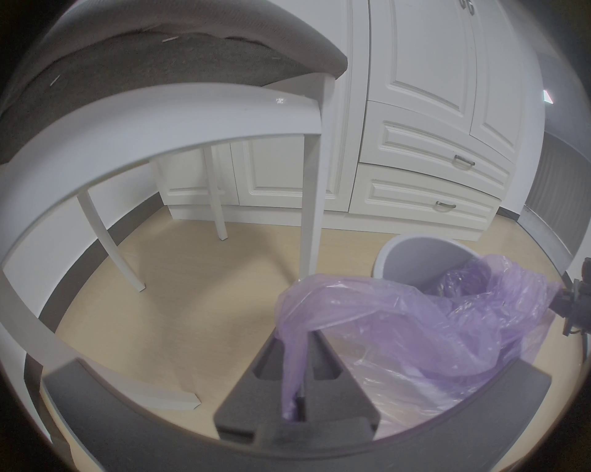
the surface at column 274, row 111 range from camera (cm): 10
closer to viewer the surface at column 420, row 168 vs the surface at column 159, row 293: surface at column 159, row 293
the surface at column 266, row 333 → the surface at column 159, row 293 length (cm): 33
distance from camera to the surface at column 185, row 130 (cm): 6
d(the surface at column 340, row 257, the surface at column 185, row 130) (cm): 49
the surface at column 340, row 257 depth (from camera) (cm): 50
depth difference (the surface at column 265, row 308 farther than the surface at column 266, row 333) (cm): 5
